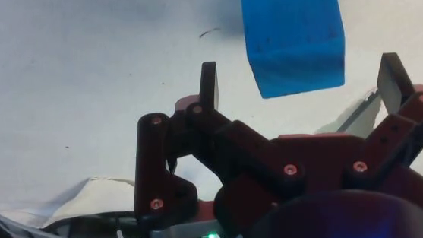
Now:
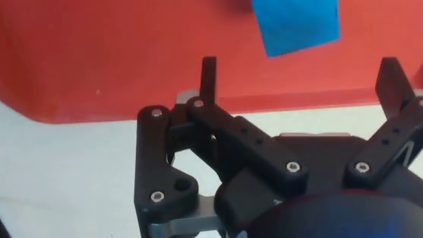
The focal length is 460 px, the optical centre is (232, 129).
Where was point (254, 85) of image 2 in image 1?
out of view
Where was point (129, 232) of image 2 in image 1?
[92, 144]
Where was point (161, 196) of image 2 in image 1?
moved
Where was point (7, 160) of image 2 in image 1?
out of view
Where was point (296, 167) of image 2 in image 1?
moved
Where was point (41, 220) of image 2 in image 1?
out of view
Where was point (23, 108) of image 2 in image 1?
out of view
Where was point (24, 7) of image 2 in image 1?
out of view
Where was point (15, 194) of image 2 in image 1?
out of view
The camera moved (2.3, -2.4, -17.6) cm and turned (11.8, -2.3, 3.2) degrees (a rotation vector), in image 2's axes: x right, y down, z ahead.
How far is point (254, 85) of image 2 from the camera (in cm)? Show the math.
In image 1: out of view, so can't triangulate
Estimated depth ~ 40.2 cm
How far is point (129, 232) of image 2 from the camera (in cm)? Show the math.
In image 1: (92, 144)
Lens distortion: small
With the camera's turn undone = (92, 144) rotated by (-11.8, 2.3, -3.2) degrees = (112, 248)
Disparity in x = 112 - 129 = -17 px
Pixels from centre = 112 - 232 = -120 px
Depth = (focal length * move right - pixels from centre * move ahead) / disparity = (460 * 2.3 - (-120) * (-17.6)) / (-17) = (1058 - 2112) / (-17) = -1054 / (-17) = 62.0 cm
